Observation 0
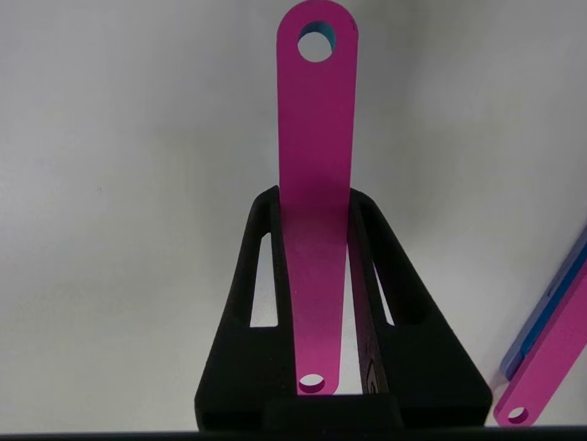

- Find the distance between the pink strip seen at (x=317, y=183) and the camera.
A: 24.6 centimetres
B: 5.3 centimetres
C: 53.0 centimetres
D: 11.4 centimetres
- D: 11.4 centimetres
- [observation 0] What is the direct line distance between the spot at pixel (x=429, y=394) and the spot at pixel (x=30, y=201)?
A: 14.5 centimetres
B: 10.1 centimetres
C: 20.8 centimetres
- A: 14.5 centimetres
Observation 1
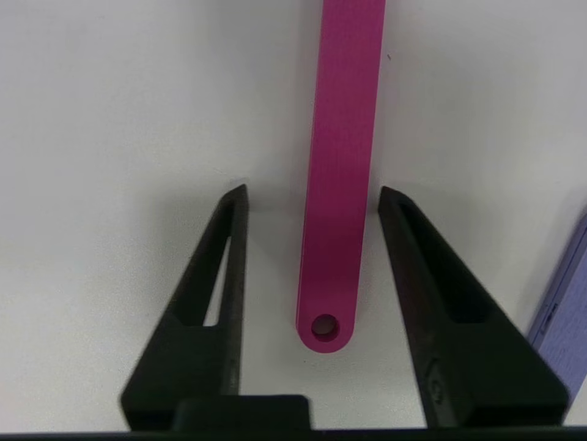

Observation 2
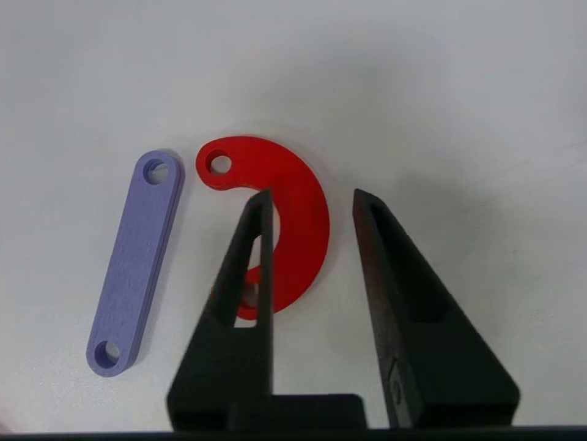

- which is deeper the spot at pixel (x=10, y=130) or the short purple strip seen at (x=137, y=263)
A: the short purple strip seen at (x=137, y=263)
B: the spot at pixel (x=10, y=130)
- B: the spot at pixel (x=10, y=130)
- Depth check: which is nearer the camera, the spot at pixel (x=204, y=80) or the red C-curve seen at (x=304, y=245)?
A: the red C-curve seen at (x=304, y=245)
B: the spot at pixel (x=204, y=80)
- A: the red C-curve seen at (x=304, y=245)
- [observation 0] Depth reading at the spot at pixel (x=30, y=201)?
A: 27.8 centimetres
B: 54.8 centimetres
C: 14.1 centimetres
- C: 14.1 centimetres
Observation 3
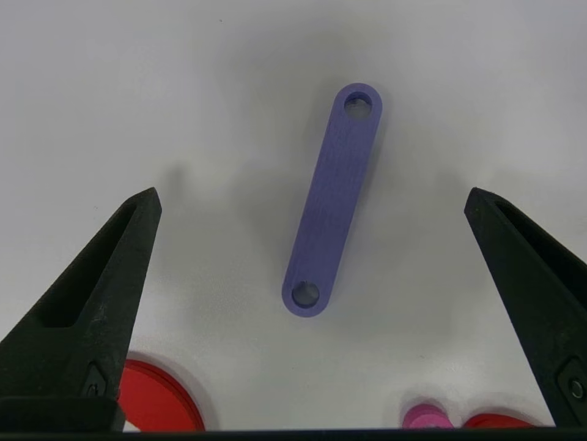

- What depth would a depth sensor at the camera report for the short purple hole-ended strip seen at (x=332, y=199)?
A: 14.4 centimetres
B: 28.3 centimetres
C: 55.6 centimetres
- A: 14.4 centimetres
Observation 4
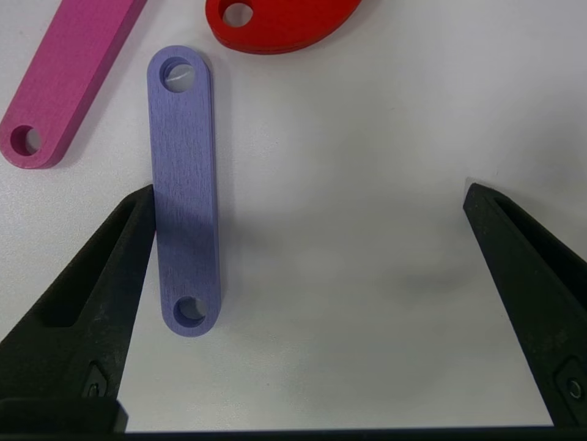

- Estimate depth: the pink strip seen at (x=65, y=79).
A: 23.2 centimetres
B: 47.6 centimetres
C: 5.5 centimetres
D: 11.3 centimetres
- D: 11.3 centimetres
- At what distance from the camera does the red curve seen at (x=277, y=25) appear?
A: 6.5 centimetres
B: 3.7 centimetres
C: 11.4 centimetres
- C: 11.4 centimetres
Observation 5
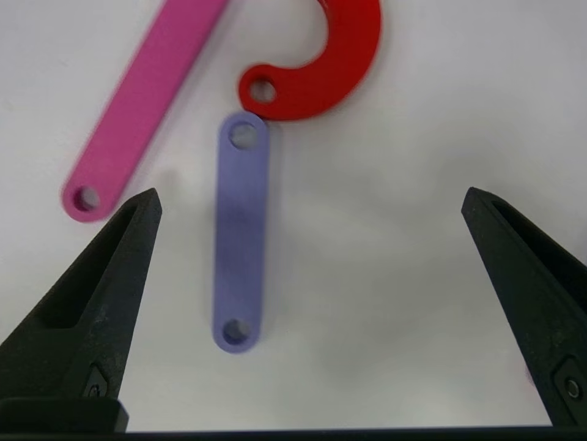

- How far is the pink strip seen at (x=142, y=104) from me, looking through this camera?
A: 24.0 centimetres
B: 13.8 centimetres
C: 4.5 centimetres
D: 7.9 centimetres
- B: 13.8 centimetres
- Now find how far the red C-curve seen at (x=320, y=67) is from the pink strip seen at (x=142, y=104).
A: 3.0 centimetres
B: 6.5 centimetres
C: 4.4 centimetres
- B: 6.5 centimetres
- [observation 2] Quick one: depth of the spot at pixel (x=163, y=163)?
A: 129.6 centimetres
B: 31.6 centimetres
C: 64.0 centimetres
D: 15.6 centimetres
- D: 15.6 centimetres
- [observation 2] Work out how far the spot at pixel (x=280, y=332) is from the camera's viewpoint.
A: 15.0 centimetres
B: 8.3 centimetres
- A: 15.0 centimetres
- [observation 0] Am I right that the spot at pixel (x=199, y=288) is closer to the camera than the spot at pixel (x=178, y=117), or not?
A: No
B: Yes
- A: No
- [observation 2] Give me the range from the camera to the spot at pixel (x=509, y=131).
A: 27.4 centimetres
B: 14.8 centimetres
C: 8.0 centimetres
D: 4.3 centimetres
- B: 14.8 centimetres
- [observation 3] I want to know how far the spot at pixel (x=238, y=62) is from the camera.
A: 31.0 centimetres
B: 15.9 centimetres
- B: 15.9 centimetres
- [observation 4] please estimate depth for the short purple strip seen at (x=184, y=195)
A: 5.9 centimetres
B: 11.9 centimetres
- B: 11.9 centimetres
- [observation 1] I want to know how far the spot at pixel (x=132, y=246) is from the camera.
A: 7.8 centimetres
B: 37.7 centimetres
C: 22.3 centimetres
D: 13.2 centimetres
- D: 13.2 centimetres
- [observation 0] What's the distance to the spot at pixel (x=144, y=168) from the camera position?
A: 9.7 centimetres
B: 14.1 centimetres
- B: 14.1 centimetres
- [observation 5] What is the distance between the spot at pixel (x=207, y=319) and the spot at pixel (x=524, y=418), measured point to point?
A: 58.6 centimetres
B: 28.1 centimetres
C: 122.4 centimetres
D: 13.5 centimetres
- D: 13.5 centimetres
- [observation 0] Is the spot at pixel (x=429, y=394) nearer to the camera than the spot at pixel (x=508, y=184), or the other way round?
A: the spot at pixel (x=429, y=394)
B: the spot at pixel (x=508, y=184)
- A: the spot at pixel (x=429, y=394)
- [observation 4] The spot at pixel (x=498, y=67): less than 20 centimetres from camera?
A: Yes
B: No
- A: Yes
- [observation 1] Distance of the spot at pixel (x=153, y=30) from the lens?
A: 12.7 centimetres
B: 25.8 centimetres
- A: 12.7 centimetres
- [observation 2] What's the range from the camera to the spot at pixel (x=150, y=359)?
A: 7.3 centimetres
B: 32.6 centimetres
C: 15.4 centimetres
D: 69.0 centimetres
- C: 15.4 centimetres
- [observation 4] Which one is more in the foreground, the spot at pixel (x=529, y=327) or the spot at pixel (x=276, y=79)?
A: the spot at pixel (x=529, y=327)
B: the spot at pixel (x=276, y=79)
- A: the spot at pixel (x=529, y=327)
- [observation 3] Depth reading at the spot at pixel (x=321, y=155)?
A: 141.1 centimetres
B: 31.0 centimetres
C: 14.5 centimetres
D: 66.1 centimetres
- C: 14.5 centimetres
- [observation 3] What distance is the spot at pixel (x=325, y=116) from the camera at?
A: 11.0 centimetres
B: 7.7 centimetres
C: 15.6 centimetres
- C: 15.6 centimetres
